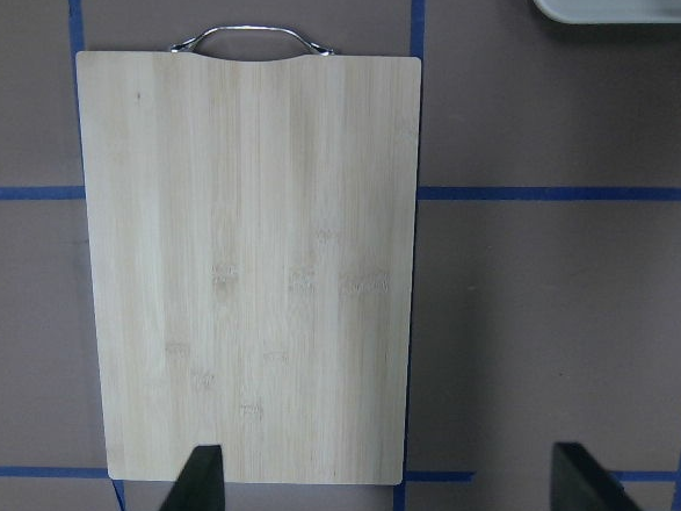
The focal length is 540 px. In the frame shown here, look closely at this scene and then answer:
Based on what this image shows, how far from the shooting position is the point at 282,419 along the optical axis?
0.429m

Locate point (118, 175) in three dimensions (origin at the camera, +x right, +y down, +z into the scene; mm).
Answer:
(-162, -58, 396)

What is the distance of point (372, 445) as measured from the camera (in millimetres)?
434

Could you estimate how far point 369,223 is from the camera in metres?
0.399

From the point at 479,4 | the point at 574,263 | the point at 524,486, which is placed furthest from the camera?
the point at 524,486

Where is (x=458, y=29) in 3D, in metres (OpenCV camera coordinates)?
(0.084, -0.160, 0.384)

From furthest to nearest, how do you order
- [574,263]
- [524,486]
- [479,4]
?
[524,486] > [574,263] > [479,4]

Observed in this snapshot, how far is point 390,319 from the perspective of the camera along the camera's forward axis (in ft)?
1.356

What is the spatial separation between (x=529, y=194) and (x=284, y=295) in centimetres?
19.9

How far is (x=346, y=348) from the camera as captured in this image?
41.8 centimetres

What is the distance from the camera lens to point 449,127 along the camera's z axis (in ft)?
1.301

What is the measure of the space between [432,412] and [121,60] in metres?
0.356

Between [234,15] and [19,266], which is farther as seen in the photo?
[19,266]

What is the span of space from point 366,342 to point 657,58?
0.294 metres

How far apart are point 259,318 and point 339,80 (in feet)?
0.607

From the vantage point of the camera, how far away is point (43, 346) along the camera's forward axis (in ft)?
1.417

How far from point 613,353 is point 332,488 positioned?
10.01 inches

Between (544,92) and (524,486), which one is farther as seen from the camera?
(524,486)

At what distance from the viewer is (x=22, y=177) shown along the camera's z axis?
0.407 meters

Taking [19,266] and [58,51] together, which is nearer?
[58,51]

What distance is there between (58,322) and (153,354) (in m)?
0.083

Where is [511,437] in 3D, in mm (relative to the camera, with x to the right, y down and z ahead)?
(141, 150, 441)

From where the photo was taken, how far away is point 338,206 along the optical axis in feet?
1.302
